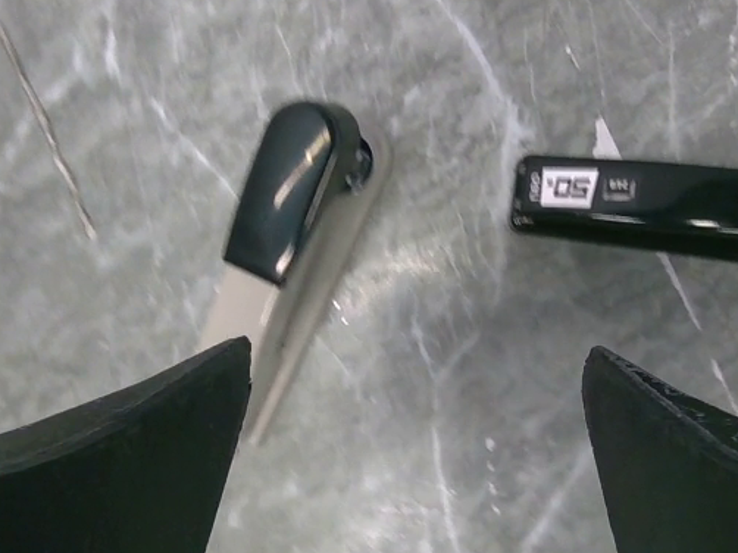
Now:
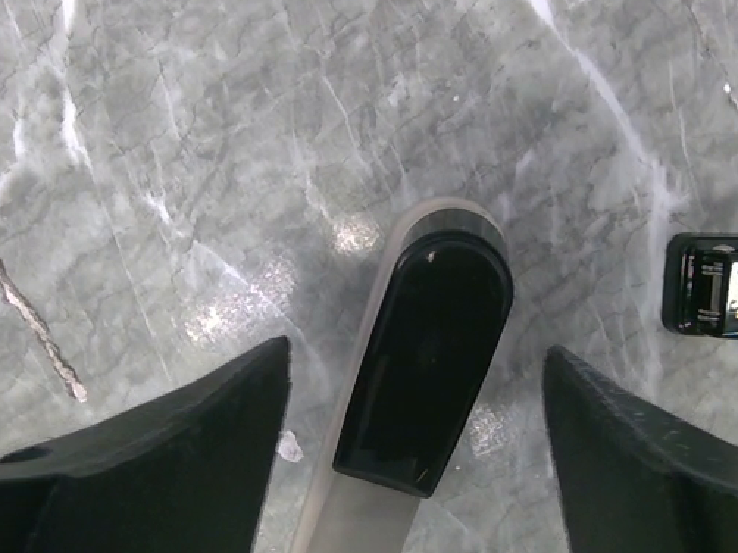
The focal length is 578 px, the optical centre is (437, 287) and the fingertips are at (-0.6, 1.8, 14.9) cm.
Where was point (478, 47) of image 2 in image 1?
[385, 12]
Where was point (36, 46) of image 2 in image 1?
out of view
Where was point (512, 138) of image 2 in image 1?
[404, 77]
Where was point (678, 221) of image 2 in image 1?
[525, 147]
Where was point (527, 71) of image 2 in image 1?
[418, 30]
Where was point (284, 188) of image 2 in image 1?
[242, 102]
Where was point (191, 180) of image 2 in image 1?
[183, 92]
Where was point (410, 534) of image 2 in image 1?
[304, 368]
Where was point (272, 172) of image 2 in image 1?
[236, 91]
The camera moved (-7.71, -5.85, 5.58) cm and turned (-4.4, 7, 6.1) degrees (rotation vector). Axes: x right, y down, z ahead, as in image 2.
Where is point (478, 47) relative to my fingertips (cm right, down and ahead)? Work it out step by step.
Match in image 1: (385, 12)
Lens distortion: small
With the camera's turn undone = (385, 12) rotated by (4.4, -7, -6.1) degrees = (276, -40)
Disparity in x = 276 - 478 = -202 px
Pixels from centre = 276 - 437 = -161 px
Depth = (focal length * move right - pixels from centre * move ahead) / disparity = (578 * (-7.71) - (-161) * 5.58) / (-202) = (-4456.38 - (-898.38)) / (-202) = -3558 / (-202) = 17.6 cm
Right of the camera = (x - centre x) * depth / focal length = (478 - 437) * 17.6 / 578 = 1.2 cm
Down from the camera = (y - centre y) * depth / focal length = (47 - 287) * 17.6 / 578 = -7.3 cm
From the fingertips = (right, down, depth) - fingertips = (1.2, -7.3, 17.6) - (-0.6, 1.8, 14.9) = (1.8, -9.1, 2.7) cm
Would the fingertips close on that exact spot? no
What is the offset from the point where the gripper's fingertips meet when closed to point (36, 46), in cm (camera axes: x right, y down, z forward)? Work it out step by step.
Match in image 1: out of view, so can't triangulate
Depth: about 16.8 cm
Right of the camera: about -11.9 cm
Down from the camera: about -7.1 cm
From the fingertips = (right, down, depth) - fingertips = (-11.9, -7.1, 16.8) - (-0.6, 1.8, 14.9) = (-11.3, -8.9, 1.9) cm
Would the fingertips close on that exact spot? no
